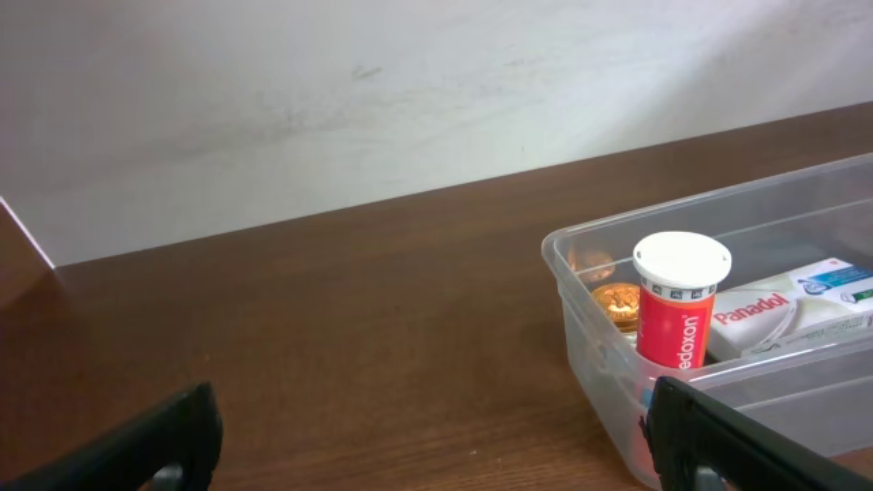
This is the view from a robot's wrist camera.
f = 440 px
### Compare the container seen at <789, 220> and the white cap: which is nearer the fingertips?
the white cap

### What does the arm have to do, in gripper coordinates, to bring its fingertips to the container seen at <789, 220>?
right: 9.5 inches; down: 1.7 inches; forward: 8.2 inches

